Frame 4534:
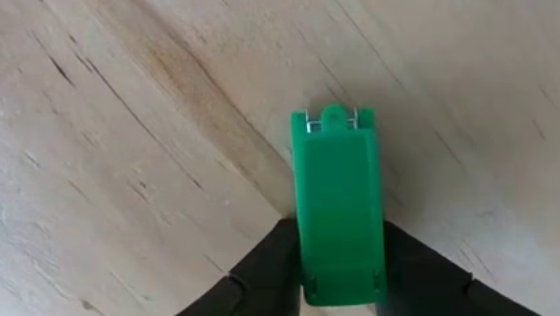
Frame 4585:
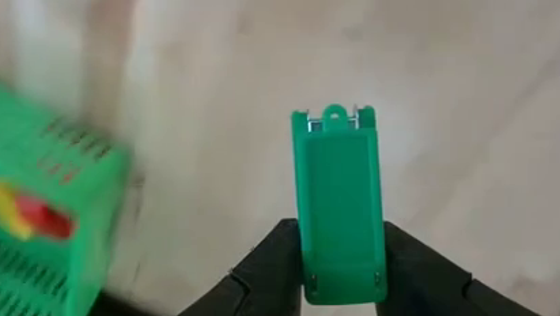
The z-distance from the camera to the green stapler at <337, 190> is 8.1 cm.
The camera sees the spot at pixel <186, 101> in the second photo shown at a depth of 20.7 cm.
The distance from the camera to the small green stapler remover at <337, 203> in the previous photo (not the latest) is 8.0 cm.
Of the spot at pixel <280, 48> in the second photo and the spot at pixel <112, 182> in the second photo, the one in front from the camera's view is the spot at pixel <280, 48> in the second photo.
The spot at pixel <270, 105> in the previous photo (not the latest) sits 9.1 cm from the camera.
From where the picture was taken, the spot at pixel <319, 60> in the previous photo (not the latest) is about 8.8 cm away.
